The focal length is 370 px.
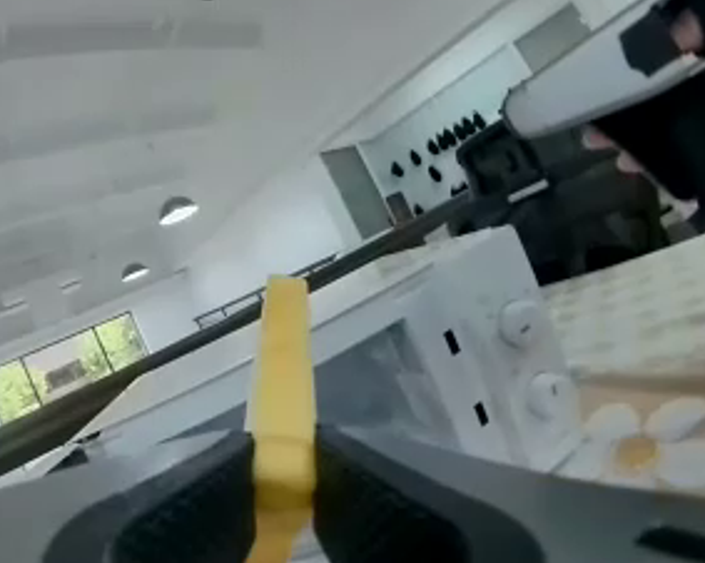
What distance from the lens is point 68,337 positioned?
17.678ft

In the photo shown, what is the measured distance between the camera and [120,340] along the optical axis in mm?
5964

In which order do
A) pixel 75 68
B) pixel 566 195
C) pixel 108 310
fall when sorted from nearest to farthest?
pixel 566 195 < pixel 75 68 < pixel 108 310

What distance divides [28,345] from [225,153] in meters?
4.793

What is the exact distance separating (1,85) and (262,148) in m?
3.264

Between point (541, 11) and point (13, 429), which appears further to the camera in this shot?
point (541, 11)

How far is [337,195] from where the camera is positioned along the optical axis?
495.4 centimetres

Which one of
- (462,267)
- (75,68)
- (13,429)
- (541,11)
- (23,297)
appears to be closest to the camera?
(462,267)

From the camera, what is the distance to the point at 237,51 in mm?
3798

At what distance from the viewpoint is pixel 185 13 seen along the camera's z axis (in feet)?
9.325

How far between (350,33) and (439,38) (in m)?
0.980

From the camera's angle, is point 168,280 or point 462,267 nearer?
point 462,267

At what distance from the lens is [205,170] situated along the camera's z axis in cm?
574.4

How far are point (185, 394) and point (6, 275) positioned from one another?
689.0 cm

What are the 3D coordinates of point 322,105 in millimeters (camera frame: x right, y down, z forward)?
(-291, -1977, 3948)

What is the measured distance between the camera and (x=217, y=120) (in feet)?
16.202

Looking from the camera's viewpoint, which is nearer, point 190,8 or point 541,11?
point 190,8

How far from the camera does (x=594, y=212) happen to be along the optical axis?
0.788 m

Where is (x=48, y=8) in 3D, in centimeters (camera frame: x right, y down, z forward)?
(-230.8, -213.4, 186.8)

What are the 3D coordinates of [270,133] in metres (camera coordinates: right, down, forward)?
(-1.046, -1.960, 4.616)

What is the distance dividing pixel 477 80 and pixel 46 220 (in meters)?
6.427

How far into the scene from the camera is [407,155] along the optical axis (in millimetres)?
5620

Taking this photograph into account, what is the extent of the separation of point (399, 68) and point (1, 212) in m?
5.354
